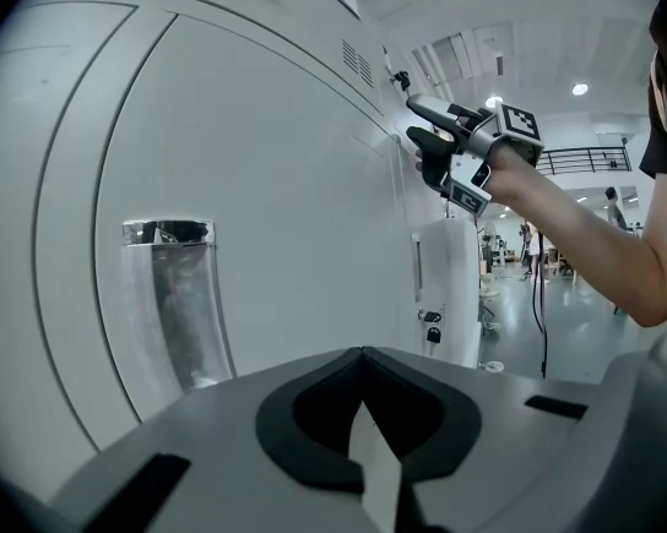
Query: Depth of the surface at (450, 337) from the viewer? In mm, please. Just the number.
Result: 483
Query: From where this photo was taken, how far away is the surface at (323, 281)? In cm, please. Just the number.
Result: 14.6
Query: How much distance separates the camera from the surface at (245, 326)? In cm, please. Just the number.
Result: 10.2
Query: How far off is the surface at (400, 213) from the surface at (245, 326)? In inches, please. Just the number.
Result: 9.1
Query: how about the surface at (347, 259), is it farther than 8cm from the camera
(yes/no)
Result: Yes.
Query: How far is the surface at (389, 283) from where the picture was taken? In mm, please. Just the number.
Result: 219
